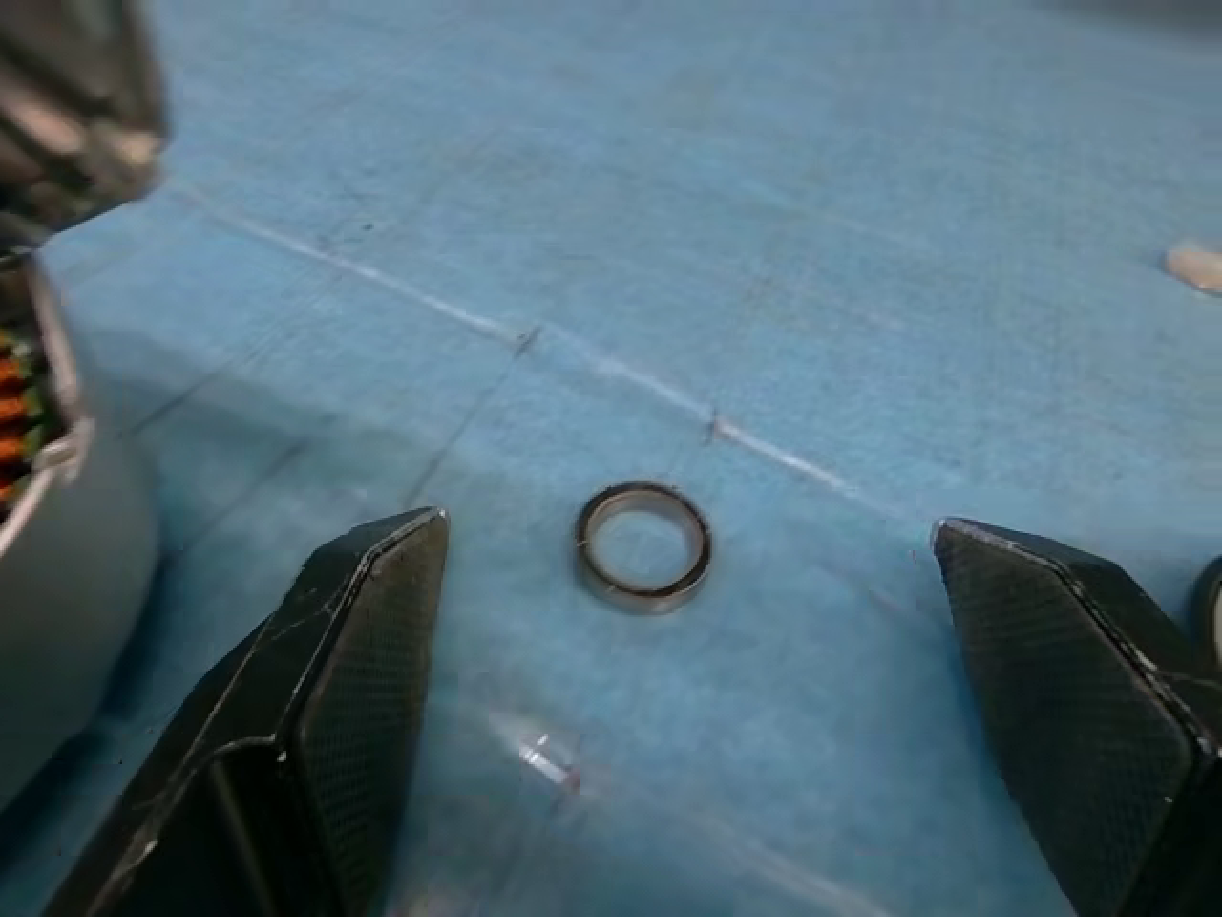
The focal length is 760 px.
Prompt: Determine the physical width of the round grey metal disc assembly at (663, 501). Give it in inches.
Response: Something like 0.7 in.

Prompt: How far is the lid from where the picture was taken? Give it in inches.
Response: About 2.6 in.

